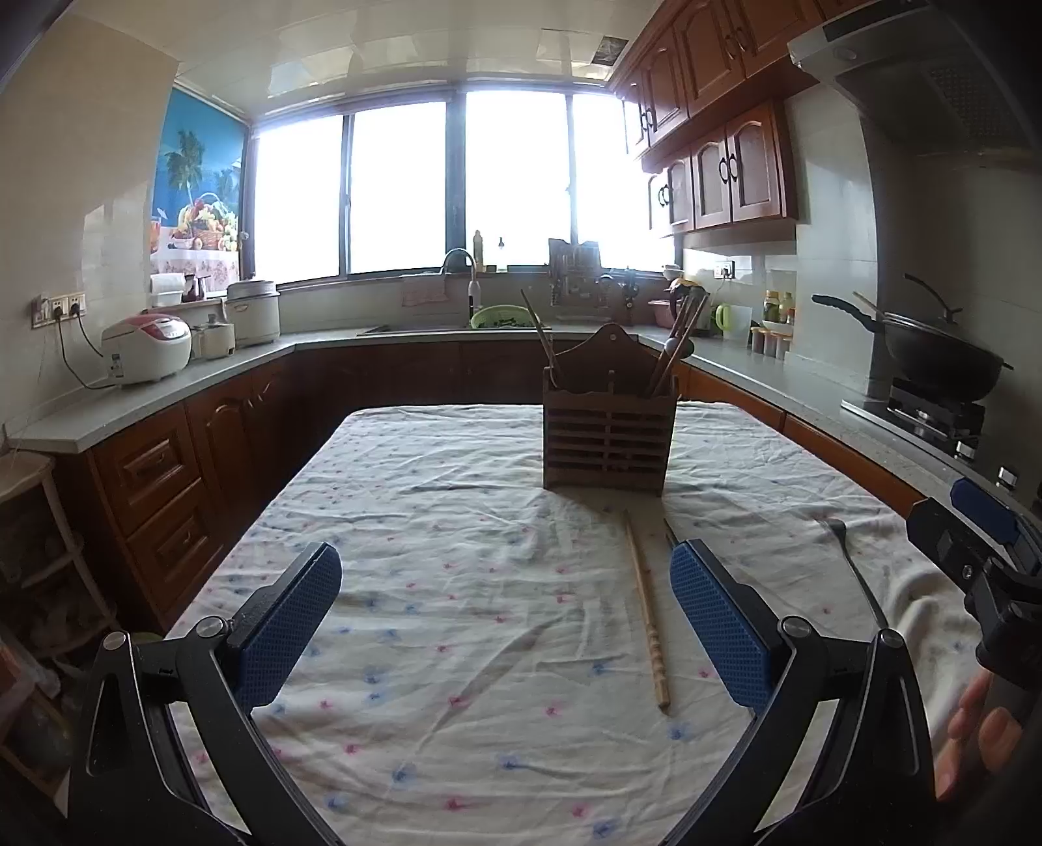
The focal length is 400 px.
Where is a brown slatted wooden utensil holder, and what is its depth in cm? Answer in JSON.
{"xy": [602, 438], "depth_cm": 43.5}
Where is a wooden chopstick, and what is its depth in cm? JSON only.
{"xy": [645, 591], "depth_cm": 28.4}
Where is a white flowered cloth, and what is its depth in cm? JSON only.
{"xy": [472, 694], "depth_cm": 20.5}
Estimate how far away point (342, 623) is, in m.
0.26
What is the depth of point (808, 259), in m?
0.84
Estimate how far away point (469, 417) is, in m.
0.70
